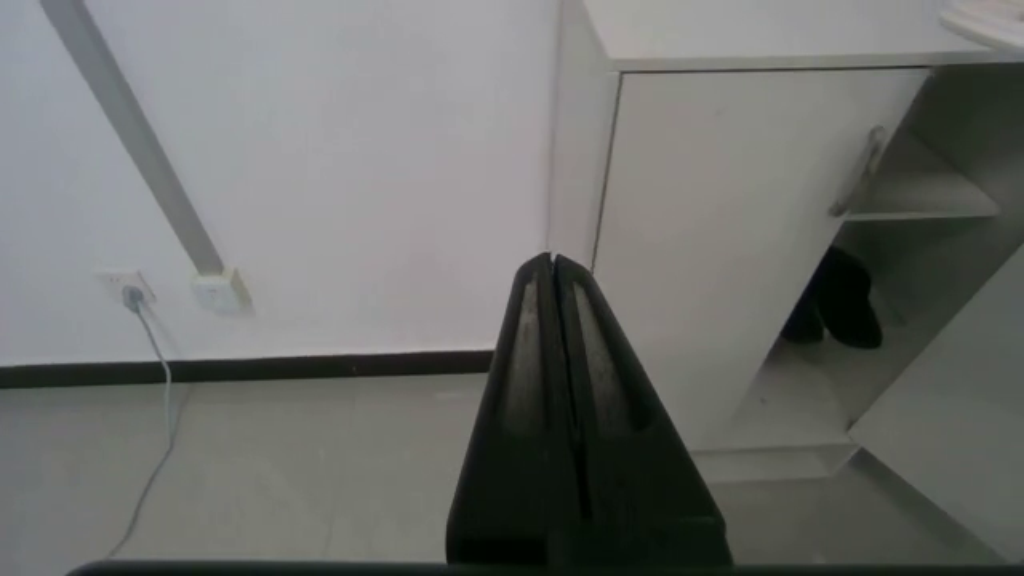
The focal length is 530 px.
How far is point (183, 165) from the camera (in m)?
0.694
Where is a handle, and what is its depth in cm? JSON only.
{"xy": [869, 159], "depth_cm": 42.6}
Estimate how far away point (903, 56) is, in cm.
36.1
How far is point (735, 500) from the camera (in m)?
0.883
